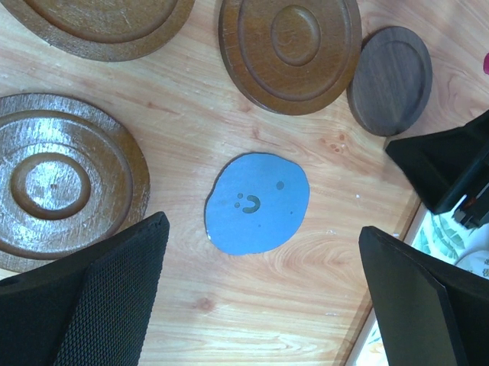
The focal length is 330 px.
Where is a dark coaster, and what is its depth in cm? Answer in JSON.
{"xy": [388, 91], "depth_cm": 28.1}
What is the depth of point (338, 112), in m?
0.271
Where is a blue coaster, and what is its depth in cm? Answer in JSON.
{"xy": [257, 202], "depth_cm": 25.8}
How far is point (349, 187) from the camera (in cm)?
29.4
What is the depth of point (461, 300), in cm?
7.1
